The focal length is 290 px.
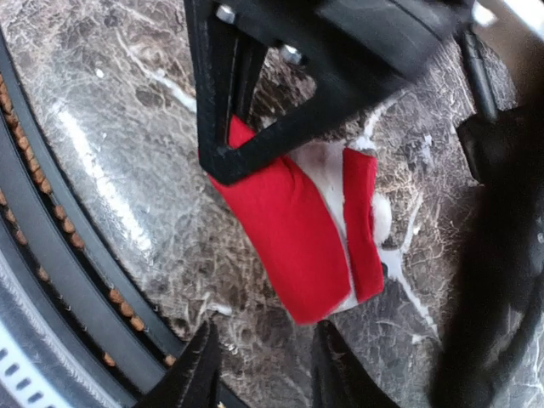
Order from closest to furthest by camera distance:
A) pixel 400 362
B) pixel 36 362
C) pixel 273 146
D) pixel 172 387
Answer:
1. pixel 172 387
2. pixel 273 146
3. pixel 36 362
4. pixel 400 362

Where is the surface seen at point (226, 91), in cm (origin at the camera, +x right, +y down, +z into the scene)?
(-1.3, -3.7, 9.2)

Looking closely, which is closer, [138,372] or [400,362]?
[138,372]

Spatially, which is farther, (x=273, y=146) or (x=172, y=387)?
(x=273, y=146)

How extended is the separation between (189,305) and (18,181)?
0.112 metres

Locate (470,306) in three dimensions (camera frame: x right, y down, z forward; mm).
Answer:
(145, 73, 161)

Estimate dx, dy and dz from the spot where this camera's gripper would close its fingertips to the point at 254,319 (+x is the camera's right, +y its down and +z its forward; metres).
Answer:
(-0.005, 0.005, 0.042)

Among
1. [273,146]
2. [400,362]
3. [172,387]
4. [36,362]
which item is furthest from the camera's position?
[400,362]

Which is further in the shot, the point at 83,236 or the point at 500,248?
the point at 500,248

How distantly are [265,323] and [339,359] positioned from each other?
0.067 metres

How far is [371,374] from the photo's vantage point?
148mm

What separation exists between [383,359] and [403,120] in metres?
0.142

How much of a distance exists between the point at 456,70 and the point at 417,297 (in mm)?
156

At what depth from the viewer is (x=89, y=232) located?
12.2cm

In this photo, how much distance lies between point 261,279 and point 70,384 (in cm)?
12.5

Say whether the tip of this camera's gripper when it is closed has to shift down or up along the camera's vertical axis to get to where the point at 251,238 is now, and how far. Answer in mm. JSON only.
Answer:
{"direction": "up", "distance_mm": 38}

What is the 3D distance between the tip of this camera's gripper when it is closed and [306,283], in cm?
2.9

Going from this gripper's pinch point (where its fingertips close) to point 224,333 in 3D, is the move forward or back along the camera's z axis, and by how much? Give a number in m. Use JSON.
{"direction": "forward", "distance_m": 0.040}

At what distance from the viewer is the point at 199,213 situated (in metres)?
0.132

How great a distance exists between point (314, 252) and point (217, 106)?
0.061 metres

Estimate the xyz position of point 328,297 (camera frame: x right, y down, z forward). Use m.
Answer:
(0.023, 0.034, 0.101)

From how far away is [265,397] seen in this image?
137mm

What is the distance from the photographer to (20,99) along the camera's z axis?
11.4 cm

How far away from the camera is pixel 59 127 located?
11.9 centimetres

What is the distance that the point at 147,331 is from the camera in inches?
5.07

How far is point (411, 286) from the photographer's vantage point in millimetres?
151

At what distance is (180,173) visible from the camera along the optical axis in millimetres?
130
